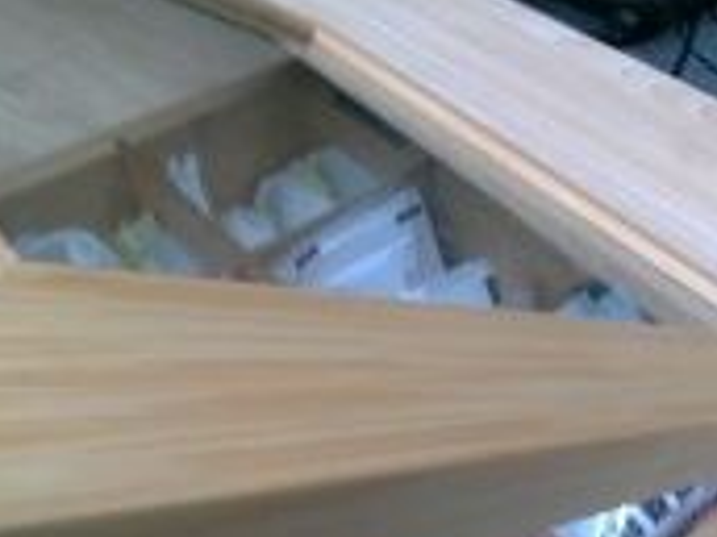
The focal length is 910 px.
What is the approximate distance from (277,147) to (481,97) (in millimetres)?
150

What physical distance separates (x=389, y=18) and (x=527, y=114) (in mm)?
112

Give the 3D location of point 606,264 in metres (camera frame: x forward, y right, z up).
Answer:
(0.248, 0.069, 0.001)

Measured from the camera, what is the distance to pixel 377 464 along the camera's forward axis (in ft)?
0.238

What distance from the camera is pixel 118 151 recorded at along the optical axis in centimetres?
30.0

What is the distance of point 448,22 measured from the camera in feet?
1.659

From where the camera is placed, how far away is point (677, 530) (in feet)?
0.689

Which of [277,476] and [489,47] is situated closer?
[277,476]

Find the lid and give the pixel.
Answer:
(214,418)

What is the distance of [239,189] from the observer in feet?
1.095

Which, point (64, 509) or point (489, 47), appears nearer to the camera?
point (64, 509)

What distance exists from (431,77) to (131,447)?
420mm

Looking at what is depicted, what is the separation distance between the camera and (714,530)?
18.6 centimetres

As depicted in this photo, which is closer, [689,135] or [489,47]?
[689,135]

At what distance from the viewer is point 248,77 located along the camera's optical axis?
323 mm

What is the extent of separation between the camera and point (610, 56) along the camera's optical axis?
47.7cm

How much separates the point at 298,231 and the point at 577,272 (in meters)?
0.081

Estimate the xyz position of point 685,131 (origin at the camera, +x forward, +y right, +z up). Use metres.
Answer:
(0.427, 0.158, 0.066)
